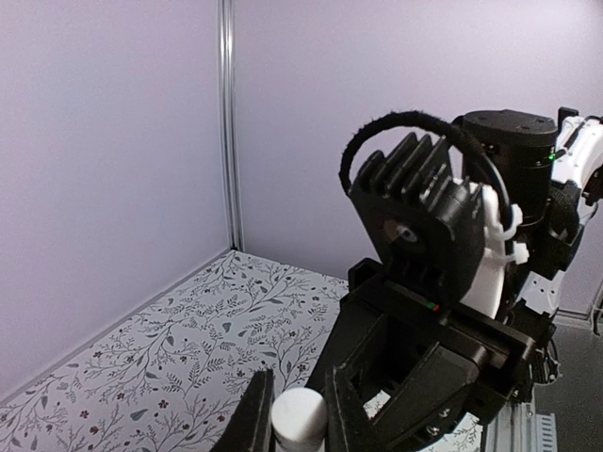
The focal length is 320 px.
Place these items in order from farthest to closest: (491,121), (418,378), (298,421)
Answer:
(491,121) → (418,378) → (298,421)

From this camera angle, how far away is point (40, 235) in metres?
0.444

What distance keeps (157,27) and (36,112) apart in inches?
12.99

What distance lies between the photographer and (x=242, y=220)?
3.124 feet

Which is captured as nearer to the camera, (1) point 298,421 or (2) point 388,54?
(1) point 298,421

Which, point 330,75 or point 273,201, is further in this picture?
point 273,201

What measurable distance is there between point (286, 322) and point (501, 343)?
0.555 m

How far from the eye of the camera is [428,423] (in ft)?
0.356

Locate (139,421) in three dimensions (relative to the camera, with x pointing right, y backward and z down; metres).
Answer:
(-0.244, -0.388, 0.308)

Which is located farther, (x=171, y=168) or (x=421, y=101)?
(x=171, y=168)

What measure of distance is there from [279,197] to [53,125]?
22.82 inches

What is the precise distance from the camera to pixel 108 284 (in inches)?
23.42

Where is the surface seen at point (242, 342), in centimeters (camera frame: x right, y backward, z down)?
(-10.6, -57.5, 22.9)

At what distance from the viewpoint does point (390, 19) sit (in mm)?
569

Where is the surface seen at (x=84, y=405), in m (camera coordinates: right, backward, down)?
(-0.356, -0.392, 0.306)

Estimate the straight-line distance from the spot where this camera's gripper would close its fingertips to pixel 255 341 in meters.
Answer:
0.522

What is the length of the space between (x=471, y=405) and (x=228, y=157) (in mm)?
845

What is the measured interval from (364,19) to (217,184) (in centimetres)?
57.1

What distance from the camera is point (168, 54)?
623 mm

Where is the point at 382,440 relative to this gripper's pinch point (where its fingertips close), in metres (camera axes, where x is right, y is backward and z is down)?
(0.030, -0.002, 0.027)

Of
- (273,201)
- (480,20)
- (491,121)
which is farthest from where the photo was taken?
(273,201)

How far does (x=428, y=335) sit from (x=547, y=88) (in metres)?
0.643

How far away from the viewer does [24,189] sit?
407 millimetres

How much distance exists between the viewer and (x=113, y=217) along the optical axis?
58.9 centimetres

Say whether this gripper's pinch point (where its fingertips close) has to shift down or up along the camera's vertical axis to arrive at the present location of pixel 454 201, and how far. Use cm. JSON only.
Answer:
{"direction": "up", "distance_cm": 5.7}

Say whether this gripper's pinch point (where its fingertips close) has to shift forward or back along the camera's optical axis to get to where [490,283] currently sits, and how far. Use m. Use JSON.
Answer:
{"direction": "forward", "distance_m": 0.020}

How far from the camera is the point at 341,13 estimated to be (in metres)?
0.611
